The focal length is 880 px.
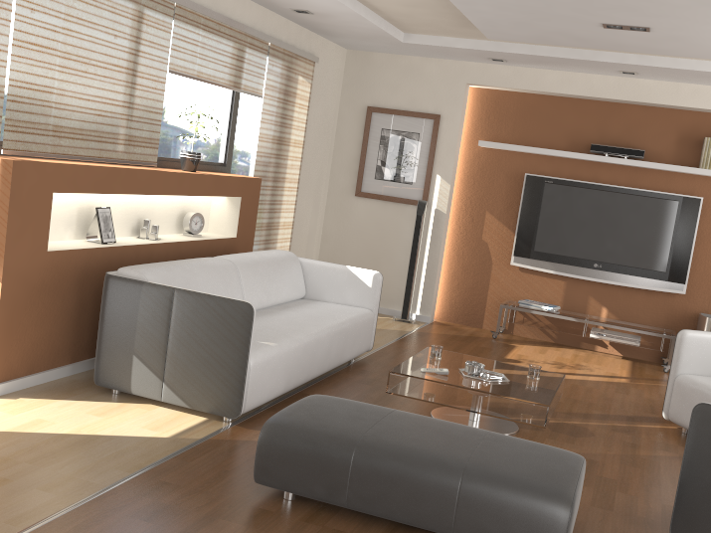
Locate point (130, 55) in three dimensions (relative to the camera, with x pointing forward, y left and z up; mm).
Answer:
(5244, 1335, 1255)

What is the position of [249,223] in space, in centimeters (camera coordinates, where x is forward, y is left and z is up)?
(699, 84, 34)

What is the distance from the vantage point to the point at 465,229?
8.64 m

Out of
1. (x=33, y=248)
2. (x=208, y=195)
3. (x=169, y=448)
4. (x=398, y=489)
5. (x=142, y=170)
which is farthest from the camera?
(x=208, y=195)

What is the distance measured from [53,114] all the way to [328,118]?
4.10 m

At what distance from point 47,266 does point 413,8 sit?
3.28 meters

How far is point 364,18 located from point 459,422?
3.22m

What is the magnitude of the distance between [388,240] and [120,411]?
4504 mm

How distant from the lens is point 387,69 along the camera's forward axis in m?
8.53

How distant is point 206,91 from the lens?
670cm

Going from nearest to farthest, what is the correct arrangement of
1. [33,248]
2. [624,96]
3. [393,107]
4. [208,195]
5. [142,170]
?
[33,248] → [142,170] → [208,195] → [624,96] → [393,107]

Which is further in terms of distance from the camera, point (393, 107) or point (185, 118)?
point (393, 107)

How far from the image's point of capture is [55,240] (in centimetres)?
514

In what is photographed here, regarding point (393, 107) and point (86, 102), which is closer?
point (86, 102)

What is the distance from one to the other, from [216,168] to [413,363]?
8.63 feet

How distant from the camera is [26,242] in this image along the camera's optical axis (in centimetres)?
453

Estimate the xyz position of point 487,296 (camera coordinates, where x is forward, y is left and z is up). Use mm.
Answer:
(8618, -1293, -297)

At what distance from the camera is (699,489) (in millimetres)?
3594

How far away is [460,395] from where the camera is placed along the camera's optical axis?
16.8ft

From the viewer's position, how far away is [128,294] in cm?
464

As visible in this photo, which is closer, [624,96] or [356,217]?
[624,96]

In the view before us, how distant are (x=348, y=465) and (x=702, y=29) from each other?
11.8 feet

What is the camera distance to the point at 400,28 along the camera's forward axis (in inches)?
292
